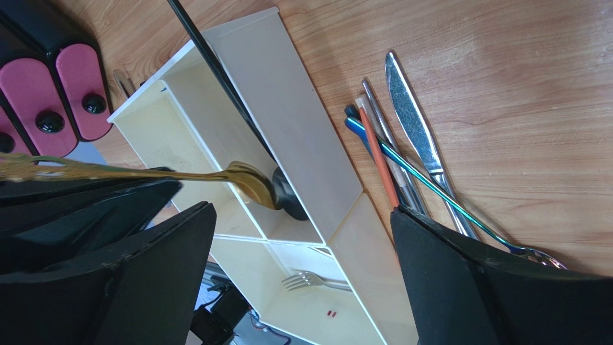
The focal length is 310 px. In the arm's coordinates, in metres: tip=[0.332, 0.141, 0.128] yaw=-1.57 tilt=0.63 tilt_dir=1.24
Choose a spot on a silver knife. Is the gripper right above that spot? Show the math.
Silver knife: pixel (415, 127)
Going straight down, the gripper lands at: (392, 111)
Offset right in the image ≈ 0.019 m
Offset up in the image ≈ -0.006 m
Image right, in the arm's axes = (cos(yaw), sin(yaw)) = (cos(-1.57), sin(-1.57)) = (0.001, -1.000)
Image up, in the arm's axes = (-sin(yaw), cos(yaw)) = (1.000, 0.001)
Move = offset right · image right + offset up · image up = 0.019 · (0.001, -1.000) + (-0.006) · (1.000, 0.001) = (-0.006, -0.019) m
Target = tip + move = (0.332, 0.141) + (-0.006, -0.019) = (0.326, 0.122) m
Length of the move = √((-0.006)² + (-0.019)²) = 0.01992 m
Lined up (within 0.02 m)? 0.01992 < 0.02, so yes
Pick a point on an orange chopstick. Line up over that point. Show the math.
Orange chopstick: pixel (373, 143)
Going straight down, the gripper lands at: (392, 111)
Offset right in the image ≈ -0.006 m
Offset up in the image ≈ -0.022 m
Image right, in the arm's axes = (cos(yaw), sin(yaw)) = (cos(-1.57), sin(-1.57)) = (0.001, -1.000)
Image up, in the arm's axes = (-sin(yaw), cos(yaw)) = (1.000, 0.001)
Move = offset right · image right + offset up · image up = -0.006 · (0.001, -1.000) + (-0.022) · (1.000, 0.001) = (-0.022, 0.006) m
Target = tip + move = (0.332, 0.141) + (-0.022, 0.006) = (0.310, 0.147) m
Length of the move = √((-0.022)² + 0.006²) = 0.023 m
Already lined up (within 0.02 m)? 0.023 ≥ 0.02, so no
